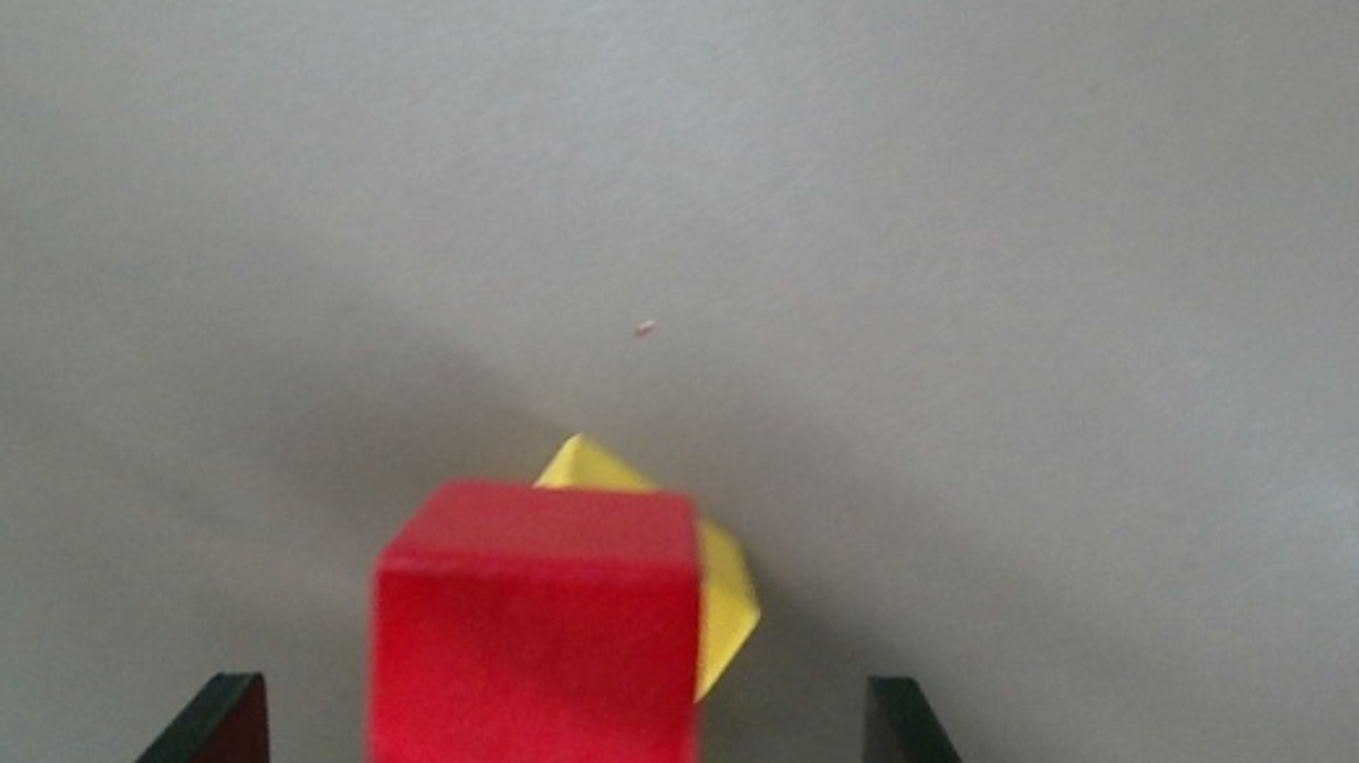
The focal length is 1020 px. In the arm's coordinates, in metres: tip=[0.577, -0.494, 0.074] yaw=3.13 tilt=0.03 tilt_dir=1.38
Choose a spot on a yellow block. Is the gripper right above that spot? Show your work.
Yellow block: at (581, 463)
Where the gripper would land: (569, 700)
Offset right in the image ≈ -0.001 m
Offset up in the image ≈ 0.021 m
Image right, in the arm's axes = (cos(yaw), sin(yaw)) = (cos(3.13), sin(3.13)) = (-1.000, 0.012)
Image up, in the arm's axes = (-sin(yaw), cos(yaw)) = (-0.012, -1.000)
Move = offset right · image right + offset up · image up = -0.001 · (-1.000, 0.012) + 0.021 · (-0.012, -1.000) = (0.001, -0.021) m
New position = tip + move = (0.577, -0.494) + (0.001, -0.021) = (0.578, -0.515) m
Length of the move = √(0.001² + (-0.021)²) = 0.021 m
Lined up (within 0.02 m)? 0.021 ≥ 0.02, so no
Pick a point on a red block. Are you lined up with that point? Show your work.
Red block: at (534, 651)
Where the gripper would land: (569, 700)
Offset right in the image ≈ -0.003 m
Offset up in the image ≈ 0.016 m
Image right, in the arm's axes = (cos(yaw), sin(yaw)) = (cos(3.13), sin(3.13)) = (-1.000, 0.012)
Image up, in the arm's axes = (-sin(yaw), cos(yaw)) = (-0.012, -1.000)
Move = offset right · image right + offset up · image up = -0.003 · (-1.000, 0.012) + 0.016 · (-0.012, -1.000) = (0.003, -0.016) m
New position = tip + move = (0.577, -0.494) + (0.003, -0.016) = (0.580, -0.510) m
Length of the move = √(0.003² + (-0.016)²) = 0.016 m
Lined up (within 0.02 m)? 0.016 < 0.02, so yes
